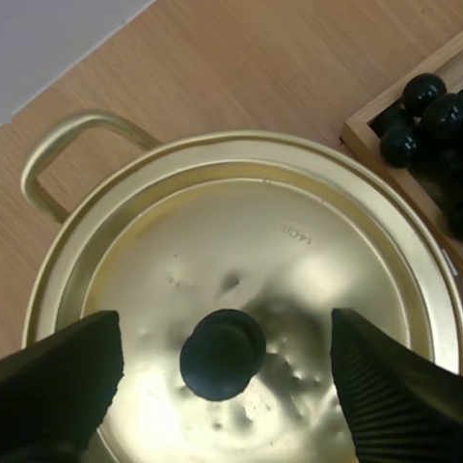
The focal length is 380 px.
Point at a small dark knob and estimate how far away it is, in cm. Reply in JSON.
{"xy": [223, 354], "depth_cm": 11.6}
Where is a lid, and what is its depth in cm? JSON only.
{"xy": [265, 226], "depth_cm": 15.1}
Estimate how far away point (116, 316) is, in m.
0.116
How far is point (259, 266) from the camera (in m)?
0.147
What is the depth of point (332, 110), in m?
0.224
